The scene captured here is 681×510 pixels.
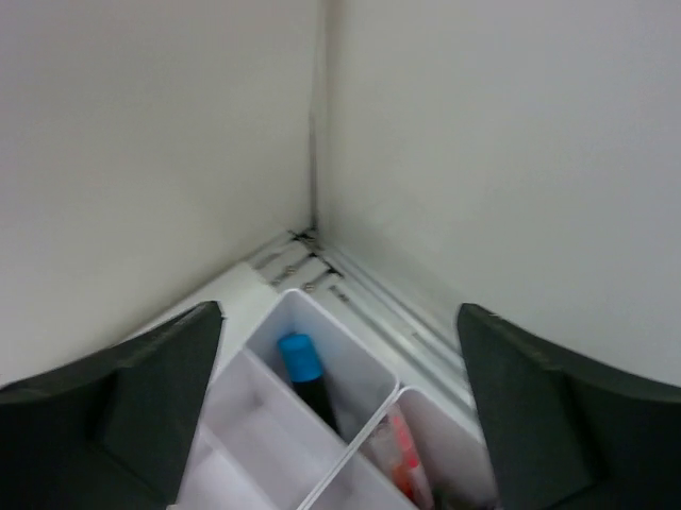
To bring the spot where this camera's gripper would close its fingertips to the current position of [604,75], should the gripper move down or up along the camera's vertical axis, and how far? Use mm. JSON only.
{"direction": "up", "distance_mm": 113}

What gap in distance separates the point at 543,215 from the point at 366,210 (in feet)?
0.61

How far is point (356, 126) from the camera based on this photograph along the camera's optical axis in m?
0.37

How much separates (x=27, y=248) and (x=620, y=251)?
37.7 cm

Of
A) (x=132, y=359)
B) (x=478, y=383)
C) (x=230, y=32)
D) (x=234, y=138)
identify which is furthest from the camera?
(x=234, y=138)

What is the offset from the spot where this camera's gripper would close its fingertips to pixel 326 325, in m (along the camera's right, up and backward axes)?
(-0.007, -0.027, -0.129)

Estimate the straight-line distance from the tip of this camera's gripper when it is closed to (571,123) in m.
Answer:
0.19

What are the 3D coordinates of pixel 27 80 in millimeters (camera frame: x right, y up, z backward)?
(-153, 86, -205)

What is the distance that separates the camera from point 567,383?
78 mm

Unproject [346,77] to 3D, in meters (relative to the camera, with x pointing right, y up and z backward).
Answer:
(0.008, 0.147, -0.347)

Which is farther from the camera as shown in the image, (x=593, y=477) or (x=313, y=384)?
(x=313, y=384)

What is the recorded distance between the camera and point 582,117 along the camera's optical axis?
23.4 cm

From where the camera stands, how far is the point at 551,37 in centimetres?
22.2

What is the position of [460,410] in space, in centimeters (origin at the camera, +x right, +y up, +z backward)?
(11.7, -14.9, -39.6)

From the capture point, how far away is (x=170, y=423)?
109 millimetres

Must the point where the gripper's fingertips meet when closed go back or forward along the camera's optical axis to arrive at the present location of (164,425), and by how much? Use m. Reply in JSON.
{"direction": "back", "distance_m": 0.044}

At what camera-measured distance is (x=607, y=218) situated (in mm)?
257

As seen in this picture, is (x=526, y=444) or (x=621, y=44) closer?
(x=526, y=444)

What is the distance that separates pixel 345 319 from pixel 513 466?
0.34 meters

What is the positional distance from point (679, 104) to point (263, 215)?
1.130ft

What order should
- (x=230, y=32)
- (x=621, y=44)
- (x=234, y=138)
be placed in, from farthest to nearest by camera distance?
(x=234, y=138)
(x=230, y=32)
(x=621, y=44)

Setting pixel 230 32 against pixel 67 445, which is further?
pixel 230 32

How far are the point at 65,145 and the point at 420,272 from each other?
12.59 inches

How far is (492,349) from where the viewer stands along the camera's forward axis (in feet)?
0.38

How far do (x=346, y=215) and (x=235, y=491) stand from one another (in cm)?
28.5

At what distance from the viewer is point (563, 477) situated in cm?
8.0

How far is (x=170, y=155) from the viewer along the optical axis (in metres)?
0.30
